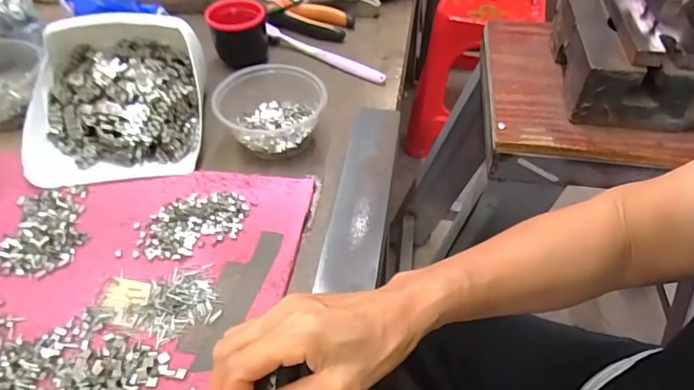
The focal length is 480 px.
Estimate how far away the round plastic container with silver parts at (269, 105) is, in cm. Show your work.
Edge pixels: (210, 100), (327, 100)
True span ≈ 11.9 cm
Span in pixels = 327 − 210 = 117 px
Distance from the camera = focal length × true span / span in pixels = 480 × 11.9 / 117 = 48.8 cm
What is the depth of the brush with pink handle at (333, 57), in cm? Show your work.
Edge pixels: (266, 29), (385, 82)
True span ≈ 16.3 cm
Span in pixels = √((385 − 266)² + (82 − 29)²) = 130 px
Distance from the camera = focal length × true span / span in pixels = 480 × 16.3 / 130 = 60.2 cm
